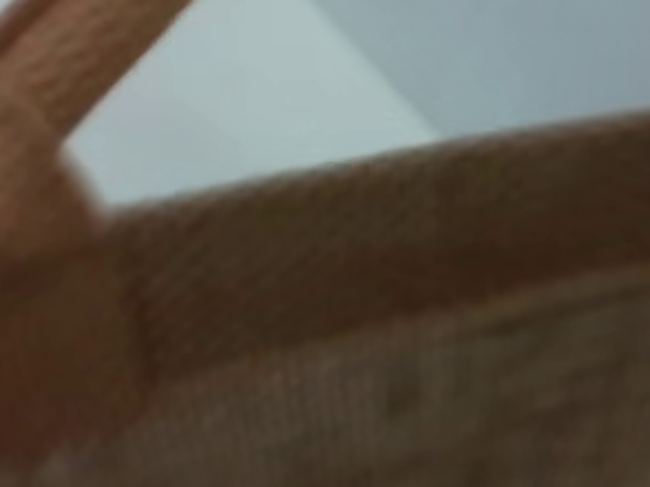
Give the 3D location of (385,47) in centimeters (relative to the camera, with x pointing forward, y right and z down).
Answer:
(66.5, 3.0, -9.8)

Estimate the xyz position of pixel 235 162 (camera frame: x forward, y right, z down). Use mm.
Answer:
(560, -38, -34)

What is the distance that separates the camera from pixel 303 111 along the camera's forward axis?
620 mm

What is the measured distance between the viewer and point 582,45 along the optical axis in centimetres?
54.7

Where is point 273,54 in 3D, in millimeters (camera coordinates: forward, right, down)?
(663, -26, -94)

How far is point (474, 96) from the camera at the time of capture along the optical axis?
607 millimetres

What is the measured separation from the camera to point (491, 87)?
0.597m

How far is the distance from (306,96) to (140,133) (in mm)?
109

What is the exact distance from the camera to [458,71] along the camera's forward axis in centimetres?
61.7

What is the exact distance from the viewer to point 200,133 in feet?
1.868

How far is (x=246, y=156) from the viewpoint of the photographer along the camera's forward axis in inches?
22.44

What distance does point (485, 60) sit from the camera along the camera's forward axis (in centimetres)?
60.0

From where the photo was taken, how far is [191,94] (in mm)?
598
